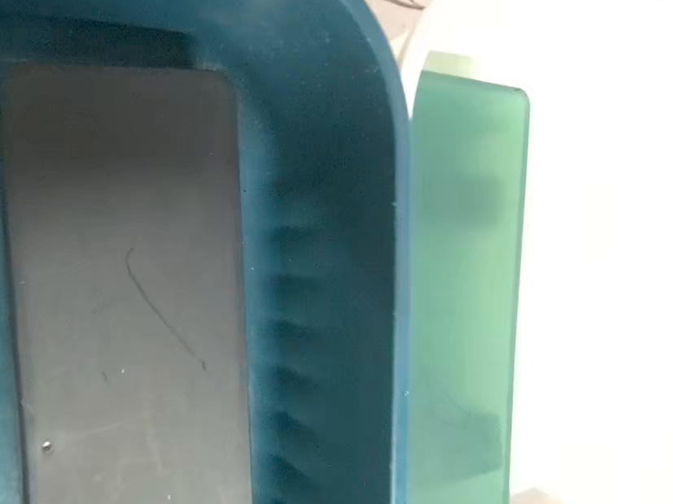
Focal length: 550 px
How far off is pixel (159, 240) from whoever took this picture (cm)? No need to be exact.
15 centimetres
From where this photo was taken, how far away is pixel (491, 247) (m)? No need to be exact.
0.21 metres
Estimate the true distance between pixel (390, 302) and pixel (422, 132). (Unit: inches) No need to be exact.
3 inches
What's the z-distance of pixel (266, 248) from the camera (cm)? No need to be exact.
18 centimetres
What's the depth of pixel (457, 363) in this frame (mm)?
208 millimetres
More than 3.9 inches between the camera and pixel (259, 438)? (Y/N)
Y
